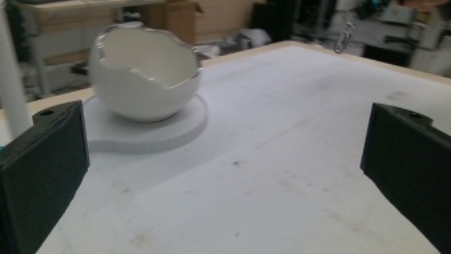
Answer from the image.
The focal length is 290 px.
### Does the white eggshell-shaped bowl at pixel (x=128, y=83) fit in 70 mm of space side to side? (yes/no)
no

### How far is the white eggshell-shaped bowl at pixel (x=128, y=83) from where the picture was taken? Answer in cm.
29.8 cm

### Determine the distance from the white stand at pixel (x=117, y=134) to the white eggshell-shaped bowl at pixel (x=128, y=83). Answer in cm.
6.4 cm

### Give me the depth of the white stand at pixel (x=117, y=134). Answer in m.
0.323 m

